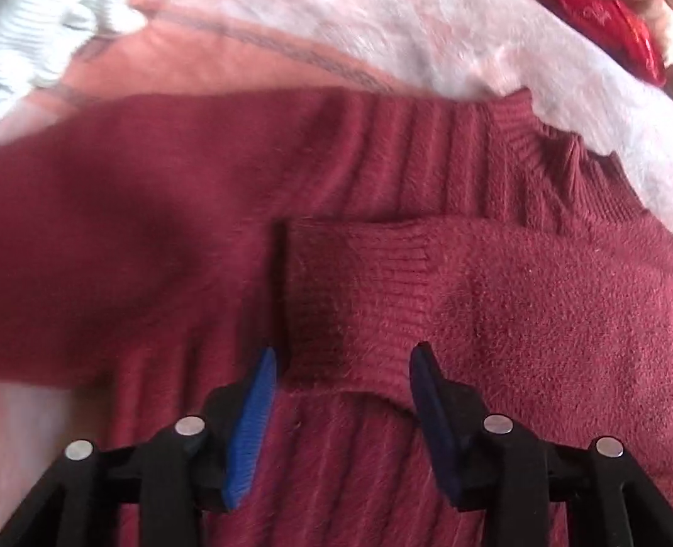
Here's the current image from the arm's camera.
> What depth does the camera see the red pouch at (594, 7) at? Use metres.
Around 0.342 m.
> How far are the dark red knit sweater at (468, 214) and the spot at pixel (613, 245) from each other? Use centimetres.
I'd say 11.9 cm.
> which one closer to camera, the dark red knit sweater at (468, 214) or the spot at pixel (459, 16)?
The dark red knit sweater at (468, 214) is closest.
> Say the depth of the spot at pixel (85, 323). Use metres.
The depth is 0.144 m.
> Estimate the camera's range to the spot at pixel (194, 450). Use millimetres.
Estimated at 72 mm.
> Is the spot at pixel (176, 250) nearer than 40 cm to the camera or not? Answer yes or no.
Yes
